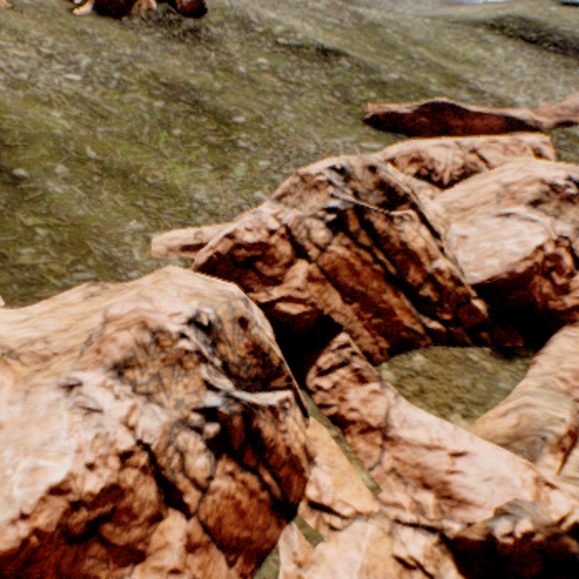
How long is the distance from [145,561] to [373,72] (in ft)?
196

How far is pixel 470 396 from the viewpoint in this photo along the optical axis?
28884 mm

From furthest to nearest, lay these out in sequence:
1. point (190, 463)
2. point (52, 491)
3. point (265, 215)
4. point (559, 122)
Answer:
1. point (559, 122)
2. point (265, 215)
3. point (190, 463)
4. point (52, 491)

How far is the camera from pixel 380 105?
57.5 meters

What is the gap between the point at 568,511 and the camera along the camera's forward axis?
70.2 feet

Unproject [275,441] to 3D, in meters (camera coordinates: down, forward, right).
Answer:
(5.90, 20.01, -0.58)

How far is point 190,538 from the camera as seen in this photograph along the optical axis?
1576 cm

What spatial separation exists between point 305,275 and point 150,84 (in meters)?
31.7

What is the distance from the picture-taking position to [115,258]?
3077 cm

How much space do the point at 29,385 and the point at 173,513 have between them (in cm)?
763

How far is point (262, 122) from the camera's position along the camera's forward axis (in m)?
49.4

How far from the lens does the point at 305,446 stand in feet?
73.4

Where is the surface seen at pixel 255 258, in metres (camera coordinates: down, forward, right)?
(-1.47, 28.83, -1.96)

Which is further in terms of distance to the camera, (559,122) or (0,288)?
(559,122)

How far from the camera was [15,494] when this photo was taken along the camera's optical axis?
43.1ft

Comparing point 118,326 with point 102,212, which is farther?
point 102,212

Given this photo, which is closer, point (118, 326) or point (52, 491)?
point (52, 491)

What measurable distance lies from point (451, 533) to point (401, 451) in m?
4.10

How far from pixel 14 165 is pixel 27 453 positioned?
25761 millimetres

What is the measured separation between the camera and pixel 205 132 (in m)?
46.2

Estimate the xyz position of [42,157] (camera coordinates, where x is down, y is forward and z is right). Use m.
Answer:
(-8.87, 35.70, -16.85)

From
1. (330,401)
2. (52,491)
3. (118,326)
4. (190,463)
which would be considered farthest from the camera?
(330,401)

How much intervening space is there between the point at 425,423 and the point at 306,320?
7490 mm
